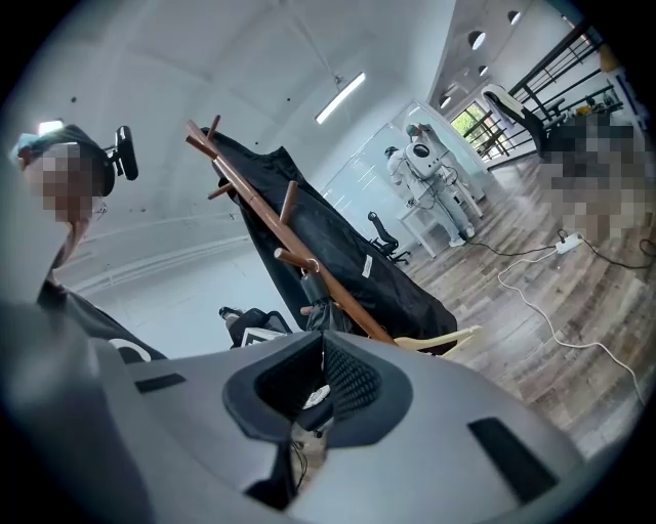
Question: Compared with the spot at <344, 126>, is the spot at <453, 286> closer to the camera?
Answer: Yes.

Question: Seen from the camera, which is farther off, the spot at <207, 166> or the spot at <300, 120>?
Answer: It's the spot at <300, 120>.

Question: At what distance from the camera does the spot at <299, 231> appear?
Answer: 0.32 metres or so.

